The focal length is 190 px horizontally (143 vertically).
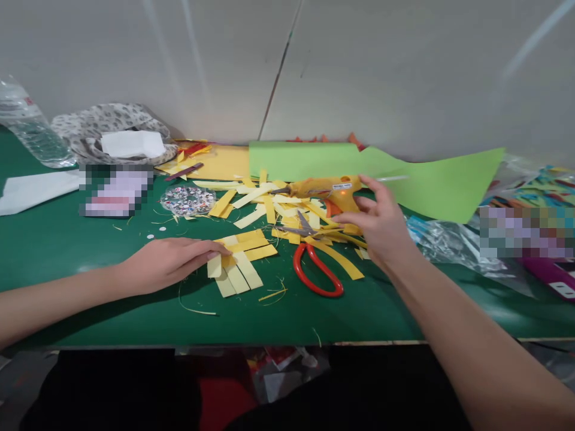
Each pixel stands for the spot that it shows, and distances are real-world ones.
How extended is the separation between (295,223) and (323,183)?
124 mm

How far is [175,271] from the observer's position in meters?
0.187

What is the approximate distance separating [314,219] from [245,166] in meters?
0.240

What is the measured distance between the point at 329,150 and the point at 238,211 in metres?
0.377

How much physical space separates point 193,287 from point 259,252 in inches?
4.35

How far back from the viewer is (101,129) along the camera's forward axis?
0.318 m

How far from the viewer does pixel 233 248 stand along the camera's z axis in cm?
28.0

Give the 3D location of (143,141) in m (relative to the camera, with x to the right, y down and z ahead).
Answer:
(-0.319, -0.224, 0.352)

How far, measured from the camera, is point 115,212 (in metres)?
0.244

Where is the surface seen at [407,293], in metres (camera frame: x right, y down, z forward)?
(0.114, 0.103, 0.230)

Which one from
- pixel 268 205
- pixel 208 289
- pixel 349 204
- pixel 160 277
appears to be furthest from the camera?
pixel 268 205

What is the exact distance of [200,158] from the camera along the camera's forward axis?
1.421 feet

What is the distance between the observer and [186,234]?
27.0 cm

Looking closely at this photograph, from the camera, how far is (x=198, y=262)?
0.211m

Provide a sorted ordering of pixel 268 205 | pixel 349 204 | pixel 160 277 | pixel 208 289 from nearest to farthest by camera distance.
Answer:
pixel 160 277
pixel 208 289
pixel 349 204
pixel 268 205

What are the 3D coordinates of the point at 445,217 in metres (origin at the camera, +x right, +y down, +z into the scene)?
(0.320, 0.006, 0.507)

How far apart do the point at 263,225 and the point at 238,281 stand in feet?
0.430

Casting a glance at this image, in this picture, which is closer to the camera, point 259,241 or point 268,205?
point 259,241

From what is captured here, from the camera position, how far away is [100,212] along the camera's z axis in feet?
0.782

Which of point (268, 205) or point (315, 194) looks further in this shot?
point (268, 205)

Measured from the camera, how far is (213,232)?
0.289 meters

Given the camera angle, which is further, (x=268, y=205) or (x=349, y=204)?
(x=268, y=205)

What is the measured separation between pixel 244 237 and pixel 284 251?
68 mm
